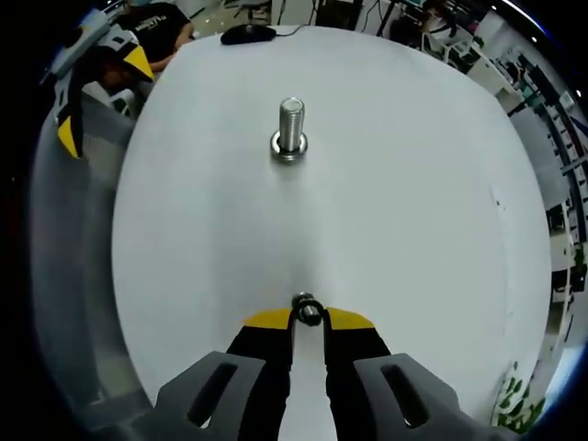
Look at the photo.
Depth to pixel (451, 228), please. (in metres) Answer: 0.191 m.
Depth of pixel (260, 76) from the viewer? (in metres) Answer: 0.217 m.
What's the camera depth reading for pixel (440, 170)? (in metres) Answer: 0.208 m.
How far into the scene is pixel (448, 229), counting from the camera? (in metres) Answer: 0.190 m.
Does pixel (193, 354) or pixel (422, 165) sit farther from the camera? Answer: Pixel (422, 165).
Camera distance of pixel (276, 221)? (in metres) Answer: 0.174 m.
